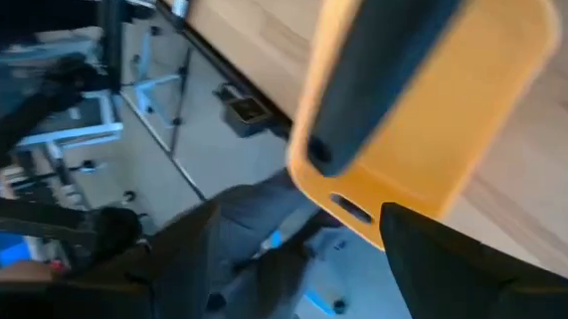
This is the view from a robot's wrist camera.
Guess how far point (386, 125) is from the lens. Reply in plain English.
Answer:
About 323 millimetres.
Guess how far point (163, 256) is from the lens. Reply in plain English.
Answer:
About 66 millimetres.
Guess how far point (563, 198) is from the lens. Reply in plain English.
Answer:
About 244 millimetres.
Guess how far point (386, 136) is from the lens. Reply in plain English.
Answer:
About 326 millimetres.
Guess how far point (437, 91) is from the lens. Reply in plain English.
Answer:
About 282 millimetres.
